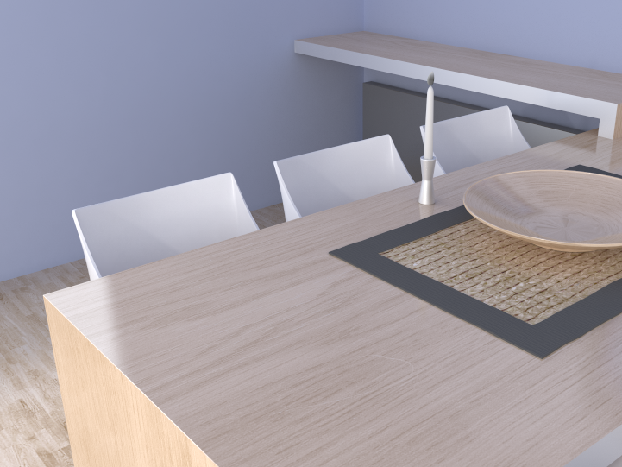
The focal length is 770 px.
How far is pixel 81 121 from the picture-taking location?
331 centimetres

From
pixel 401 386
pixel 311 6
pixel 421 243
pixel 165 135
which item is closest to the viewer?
pixel 401 386

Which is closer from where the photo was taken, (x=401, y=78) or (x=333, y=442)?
(x=333, y=442)

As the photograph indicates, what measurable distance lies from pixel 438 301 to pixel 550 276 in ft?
0.90

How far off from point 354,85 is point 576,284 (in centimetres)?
278

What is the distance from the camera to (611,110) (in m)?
2.51

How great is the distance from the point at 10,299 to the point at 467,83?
6.64 feet

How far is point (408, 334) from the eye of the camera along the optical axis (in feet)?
4.60

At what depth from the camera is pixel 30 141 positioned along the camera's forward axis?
10.5 feet

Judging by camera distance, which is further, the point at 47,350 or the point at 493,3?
the point at 493,3

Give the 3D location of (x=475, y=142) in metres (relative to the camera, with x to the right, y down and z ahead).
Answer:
(0.59, -0.32, 2.69)

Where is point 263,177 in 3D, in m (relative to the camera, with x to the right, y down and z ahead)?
(-0.24, -0.29, 3.98)

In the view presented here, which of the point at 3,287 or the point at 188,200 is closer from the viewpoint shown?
the point at 188,200

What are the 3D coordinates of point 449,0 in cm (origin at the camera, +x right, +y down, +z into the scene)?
(65, -109, 356)

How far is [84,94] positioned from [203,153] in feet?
2.11

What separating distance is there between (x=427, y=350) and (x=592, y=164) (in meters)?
1.23

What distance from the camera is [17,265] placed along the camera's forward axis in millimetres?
3334

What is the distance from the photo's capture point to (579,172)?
77.8 inches

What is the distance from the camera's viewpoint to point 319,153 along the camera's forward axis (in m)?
2.31

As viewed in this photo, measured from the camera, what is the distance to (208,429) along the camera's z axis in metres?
1.17

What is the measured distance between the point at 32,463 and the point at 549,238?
1.56m

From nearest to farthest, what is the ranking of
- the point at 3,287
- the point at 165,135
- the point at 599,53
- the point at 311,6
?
the point at 599,53 < the point at 3,287 < the point at 165,135 < the point at 311,6

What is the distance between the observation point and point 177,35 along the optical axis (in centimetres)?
346
